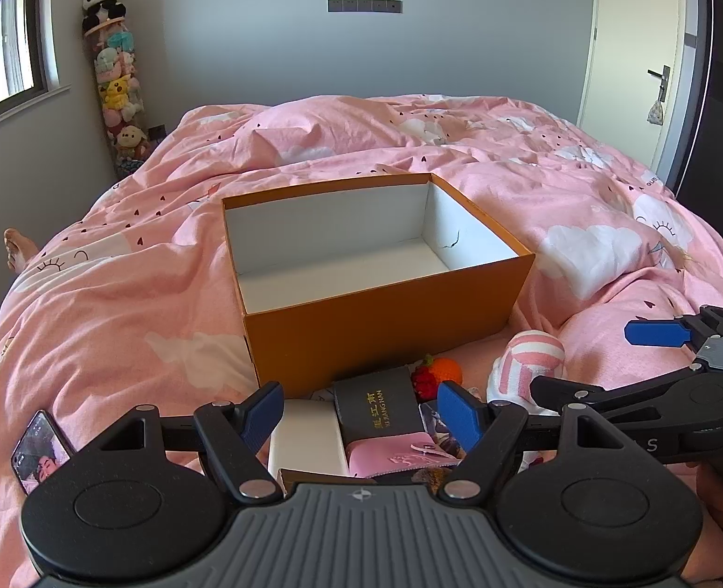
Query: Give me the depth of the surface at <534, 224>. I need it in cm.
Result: ~41.4 centimeters.
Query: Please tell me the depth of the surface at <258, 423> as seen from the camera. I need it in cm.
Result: ~10.5 centimeters.
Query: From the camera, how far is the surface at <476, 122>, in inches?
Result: ~41.5 inches.
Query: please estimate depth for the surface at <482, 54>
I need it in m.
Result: ~1.754 meters.
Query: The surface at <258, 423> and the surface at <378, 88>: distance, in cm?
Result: ~220.1 centimeters.
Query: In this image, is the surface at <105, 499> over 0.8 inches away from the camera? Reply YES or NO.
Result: YES.
